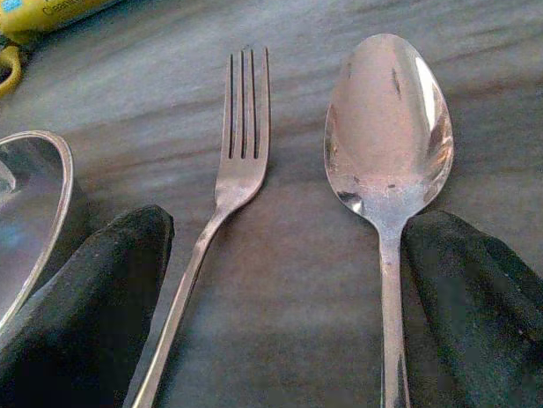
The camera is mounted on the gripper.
[request] how far is the fork at 242,146 from the point at 38,140 in real life
(in inches) Tell me briefly.
[reply] Around 3.9 in, point to point.
[request] Let me know the depth of the fork at 242,146. (in inches) Tell me briefly.
[reply] 5.6 in from the camera.
[request] I want to know how far the spoon at 390,128 is from the camera. (in inches) Answer in a sentence.
[reply] It's 4.1 in away.
[request] I'd like to know which is nearer the camera: the point at 516,190 or the point at 233,213. Tell me briefly.
[reply] The point at 516,190, by the look of it.
